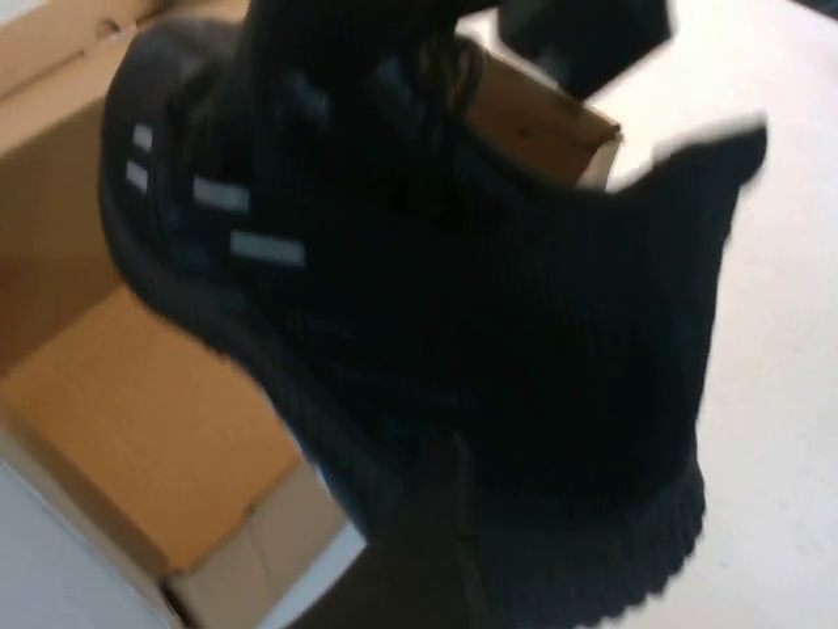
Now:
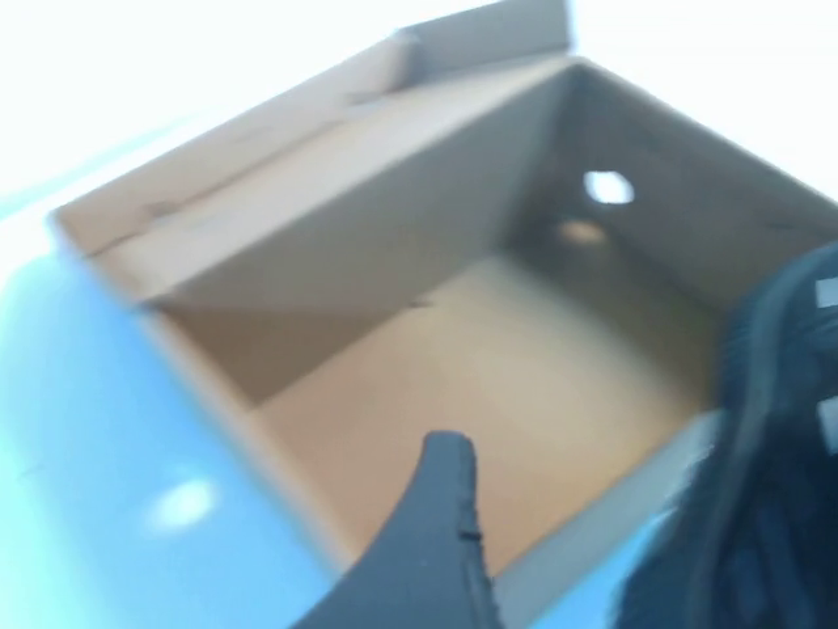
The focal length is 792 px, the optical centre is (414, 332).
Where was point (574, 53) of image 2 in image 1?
out of view
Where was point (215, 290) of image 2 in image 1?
out of view
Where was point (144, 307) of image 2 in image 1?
out of view
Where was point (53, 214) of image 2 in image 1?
out of view
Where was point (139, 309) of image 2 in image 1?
out of view
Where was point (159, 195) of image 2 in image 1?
out of view
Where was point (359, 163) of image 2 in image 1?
[90, 90]
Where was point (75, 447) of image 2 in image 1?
out of view
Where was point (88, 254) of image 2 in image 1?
out of view
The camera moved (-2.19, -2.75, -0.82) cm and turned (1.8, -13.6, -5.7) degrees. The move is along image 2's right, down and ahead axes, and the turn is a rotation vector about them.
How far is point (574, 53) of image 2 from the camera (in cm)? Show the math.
Match in image 1: out of view, so can't triangulate
Depth by eye ≈ 50.2 cm
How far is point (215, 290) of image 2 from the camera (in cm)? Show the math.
Match in image 1: out of view, so can't triangulate
Depth by eye ≈ 42.6 cm
